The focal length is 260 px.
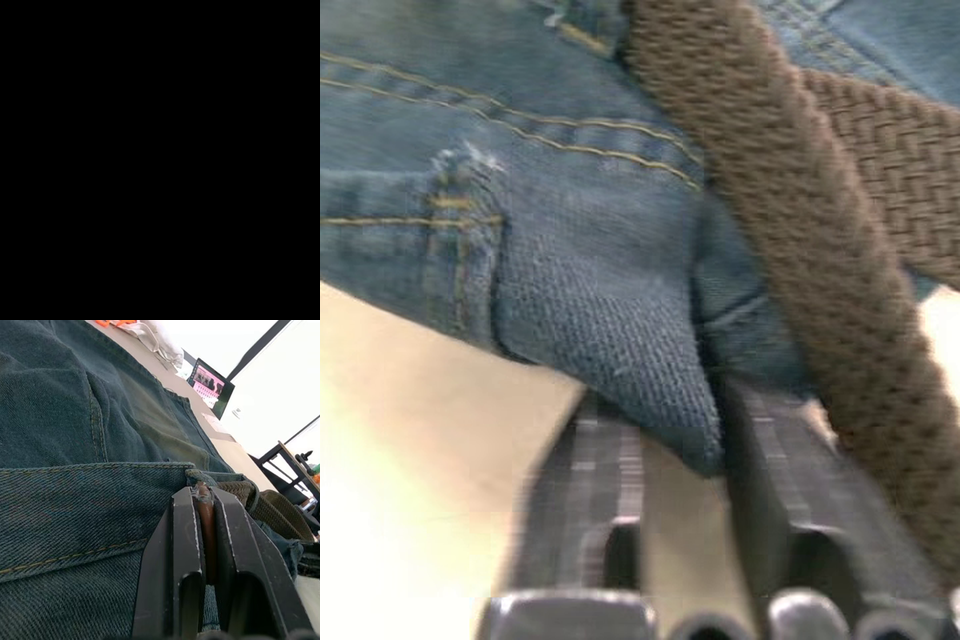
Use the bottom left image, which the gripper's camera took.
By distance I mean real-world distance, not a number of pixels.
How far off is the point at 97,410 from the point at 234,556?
0.583 feet

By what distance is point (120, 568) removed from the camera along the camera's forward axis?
0.100 meters

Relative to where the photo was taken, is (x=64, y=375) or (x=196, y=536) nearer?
(x=196, y=536)

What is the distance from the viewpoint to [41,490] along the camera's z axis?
10.6 cm

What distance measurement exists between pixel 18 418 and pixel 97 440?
5.2 centimetres

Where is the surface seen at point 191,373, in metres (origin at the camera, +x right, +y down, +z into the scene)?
(0.112, -0.381, 0.927)

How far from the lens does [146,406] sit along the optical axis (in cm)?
35.4

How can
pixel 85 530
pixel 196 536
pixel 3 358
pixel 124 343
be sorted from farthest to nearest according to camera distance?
pixel 124 343
pixel 3 358
pixel 85 530
pixel 196 536

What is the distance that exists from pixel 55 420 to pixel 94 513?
9.6 cm

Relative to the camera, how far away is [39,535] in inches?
3.59

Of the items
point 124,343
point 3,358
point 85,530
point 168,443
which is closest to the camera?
point 85,530

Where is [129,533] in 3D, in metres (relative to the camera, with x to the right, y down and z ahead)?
(-0.012, 0.022, 0.108)

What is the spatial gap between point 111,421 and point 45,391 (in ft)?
0.172

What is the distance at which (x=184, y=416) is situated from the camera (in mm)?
463

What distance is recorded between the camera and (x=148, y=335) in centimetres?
60.0

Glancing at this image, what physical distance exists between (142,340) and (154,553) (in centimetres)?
64.0

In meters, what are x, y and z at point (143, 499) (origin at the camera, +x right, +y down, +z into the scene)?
(-0.007, 0.008, 0.115)

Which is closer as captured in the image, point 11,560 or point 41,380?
point 11,560

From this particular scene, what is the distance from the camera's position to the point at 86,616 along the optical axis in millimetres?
86

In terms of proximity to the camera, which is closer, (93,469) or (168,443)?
(93,469)

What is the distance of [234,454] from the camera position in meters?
0.564

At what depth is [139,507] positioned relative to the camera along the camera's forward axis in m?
0.113

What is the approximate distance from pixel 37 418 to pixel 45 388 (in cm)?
3.5
